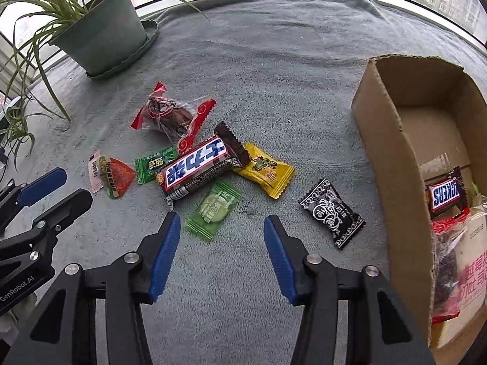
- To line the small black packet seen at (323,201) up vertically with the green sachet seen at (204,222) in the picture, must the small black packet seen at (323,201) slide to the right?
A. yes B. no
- B.
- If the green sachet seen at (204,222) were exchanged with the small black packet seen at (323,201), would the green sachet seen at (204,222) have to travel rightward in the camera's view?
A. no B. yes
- B.
